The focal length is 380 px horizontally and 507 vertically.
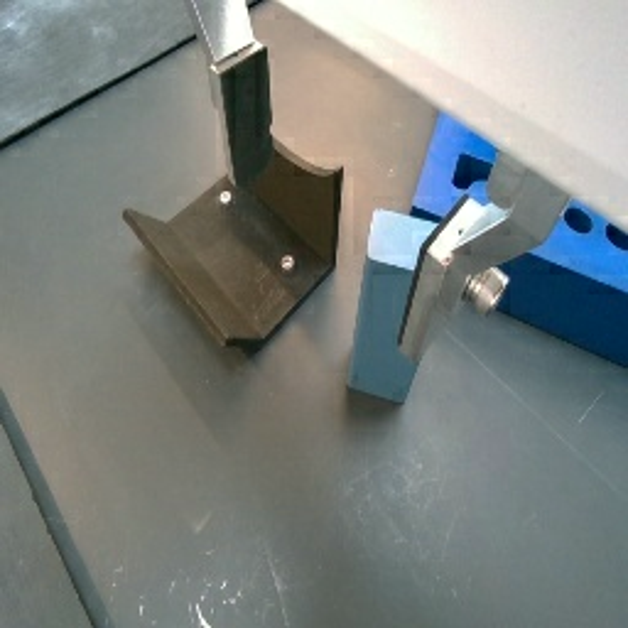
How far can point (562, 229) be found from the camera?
0.256 meters

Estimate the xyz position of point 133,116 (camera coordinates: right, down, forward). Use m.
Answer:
(-0.176, -0.151, 0.387)

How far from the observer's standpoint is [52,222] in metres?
0.324

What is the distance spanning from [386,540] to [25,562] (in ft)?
0.640

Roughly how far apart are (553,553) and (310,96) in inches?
14.15

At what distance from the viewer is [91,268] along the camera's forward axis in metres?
0.302

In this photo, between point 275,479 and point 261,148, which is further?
point 275,479

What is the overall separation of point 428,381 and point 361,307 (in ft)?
0.293

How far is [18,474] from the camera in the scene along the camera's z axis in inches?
8.71

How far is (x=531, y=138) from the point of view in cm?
6.1

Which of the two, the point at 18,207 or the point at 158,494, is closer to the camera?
the point at 158,494

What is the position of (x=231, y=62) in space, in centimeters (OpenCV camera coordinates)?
(-2.5, -6.3, 12.8)

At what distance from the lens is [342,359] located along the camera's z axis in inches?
10.62

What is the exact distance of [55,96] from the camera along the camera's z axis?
383mm

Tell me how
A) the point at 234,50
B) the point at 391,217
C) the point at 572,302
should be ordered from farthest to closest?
1. the point at 572,302
2. the point at 391,217
3. the point at 234,50

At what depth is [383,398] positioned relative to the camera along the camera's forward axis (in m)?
0.257

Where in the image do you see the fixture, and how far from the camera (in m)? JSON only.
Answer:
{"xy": [246, 253], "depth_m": 0.301}

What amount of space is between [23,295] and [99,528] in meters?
0.159

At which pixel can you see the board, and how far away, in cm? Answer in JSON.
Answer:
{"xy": [528, 275], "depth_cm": 25.8}
